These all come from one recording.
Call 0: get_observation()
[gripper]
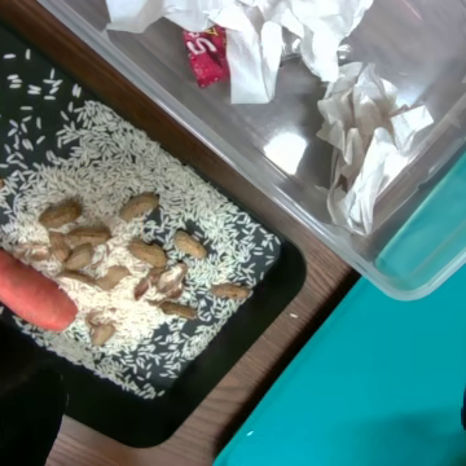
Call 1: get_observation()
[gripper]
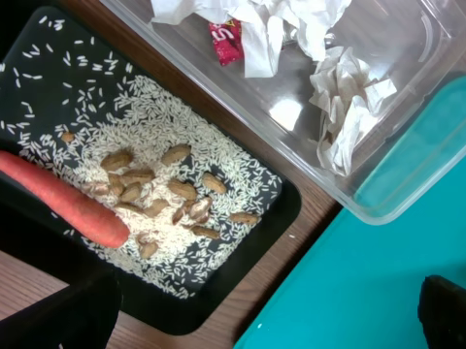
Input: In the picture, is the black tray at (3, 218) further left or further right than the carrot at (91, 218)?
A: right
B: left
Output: B
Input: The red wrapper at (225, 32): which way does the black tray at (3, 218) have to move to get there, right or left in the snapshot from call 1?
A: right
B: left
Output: A
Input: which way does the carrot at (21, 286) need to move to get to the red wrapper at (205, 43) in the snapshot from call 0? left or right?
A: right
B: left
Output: A
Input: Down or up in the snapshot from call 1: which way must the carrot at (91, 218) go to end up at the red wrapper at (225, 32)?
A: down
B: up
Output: B
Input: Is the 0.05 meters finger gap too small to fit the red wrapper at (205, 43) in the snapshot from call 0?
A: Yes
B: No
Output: B
